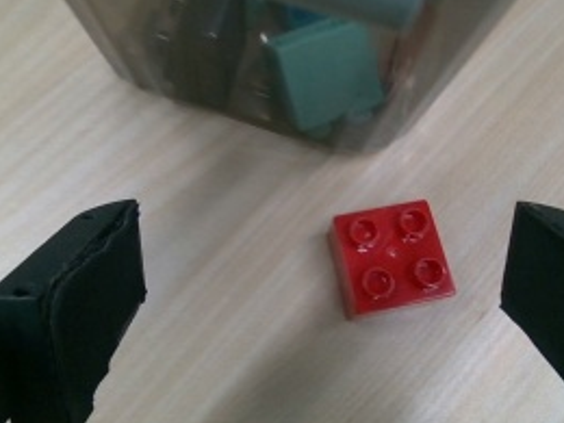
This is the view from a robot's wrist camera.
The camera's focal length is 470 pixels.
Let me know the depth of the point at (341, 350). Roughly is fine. 16 cm
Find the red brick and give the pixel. (391, 259)
